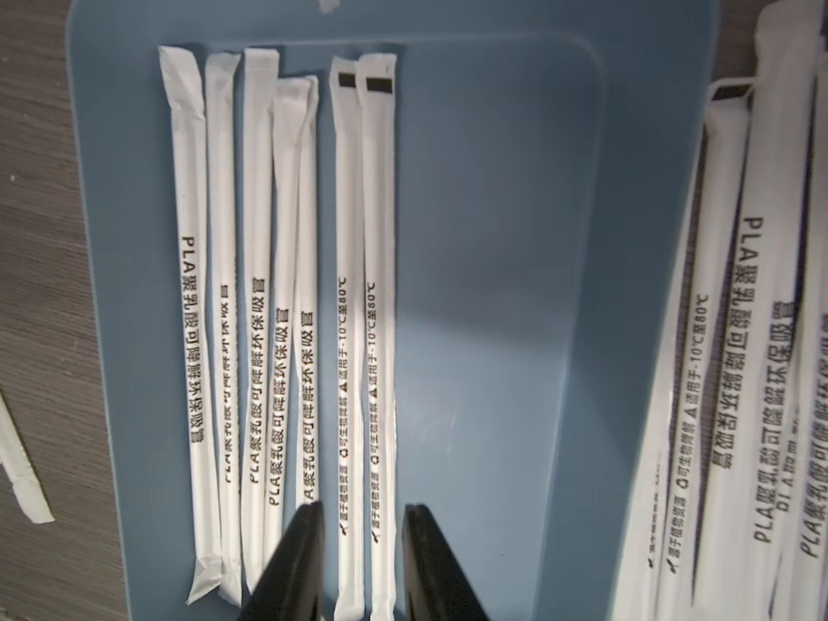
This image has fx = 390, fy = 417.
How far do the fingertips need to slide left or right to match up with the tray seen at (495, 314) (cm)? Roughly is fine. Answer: 5 cm right.
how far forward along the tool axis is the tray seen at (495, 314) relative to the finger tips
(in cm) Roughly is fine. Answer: 7 cm.
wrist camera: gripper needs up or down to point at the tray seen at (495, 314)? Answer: Up.
